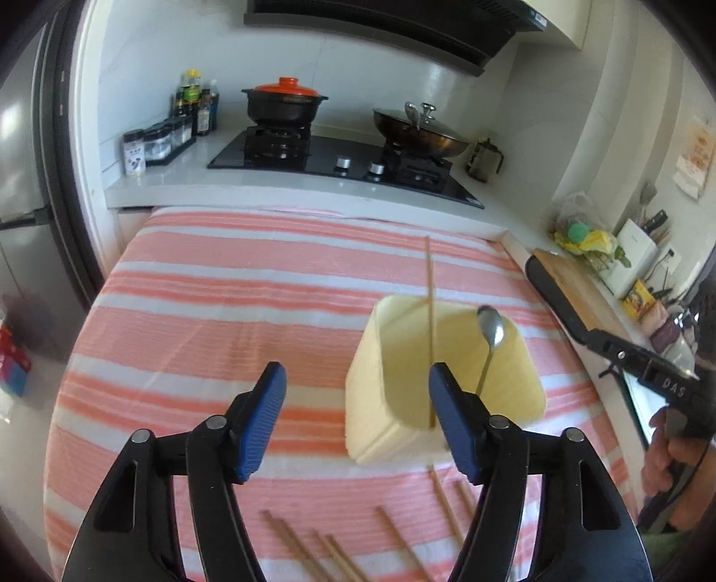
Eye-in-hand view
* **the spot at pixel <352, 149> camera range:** 823 mm
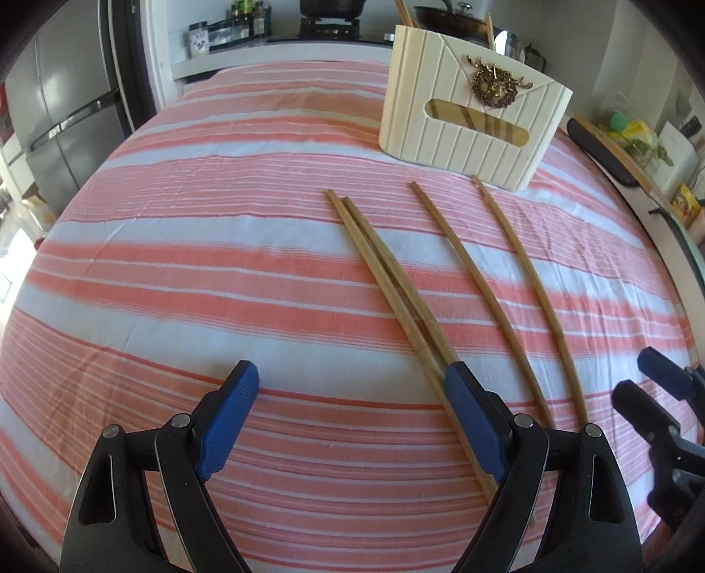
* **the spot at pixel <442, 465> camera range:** 98 mm
